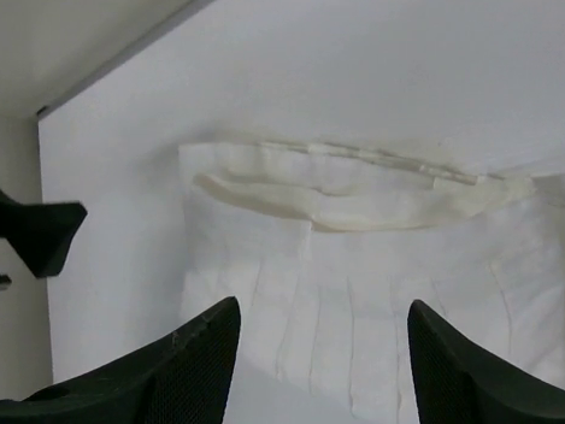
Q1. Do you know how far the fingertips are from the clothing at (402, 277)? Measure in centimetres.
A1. 20.6

